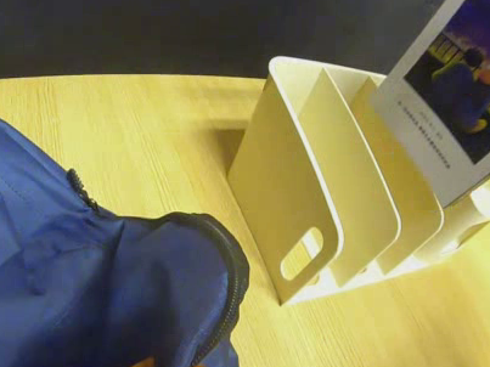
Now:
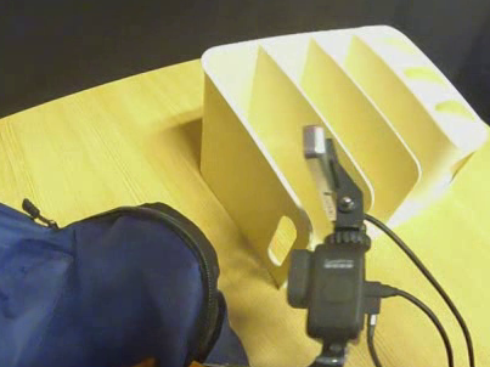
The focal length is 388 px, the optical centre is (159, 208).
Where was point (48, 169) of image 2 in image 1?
[77, 134]
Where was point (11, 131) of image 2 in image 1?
[50, 93]
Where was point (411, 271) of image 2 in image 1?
[400, 321]
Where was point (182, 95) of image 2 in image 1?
[223, 104]
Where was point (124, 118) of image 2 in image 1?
[164, 109]
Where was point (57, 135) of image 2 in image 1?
[95, 108]
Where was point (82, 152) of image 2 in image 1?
[116, 129]
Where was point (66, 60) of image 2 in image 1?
[128, 39]
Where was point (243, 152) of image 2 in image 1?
[287, 159]
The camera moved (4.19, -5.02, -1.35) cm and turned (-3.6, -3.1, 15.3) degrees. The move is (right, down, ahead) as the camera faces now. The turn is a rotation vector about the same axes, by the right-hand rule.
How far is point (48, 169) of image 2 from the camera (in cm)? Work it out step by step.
In image 1: (77, 134)
Lens distortion: too large to triangulate
Depth by eye: about 51.6 cm
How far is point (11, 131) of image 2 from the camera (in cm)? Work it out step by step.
In image 1: (50, 93)
Lens distortion: too large to triangulate
Depth by eye: about 55.8 cm
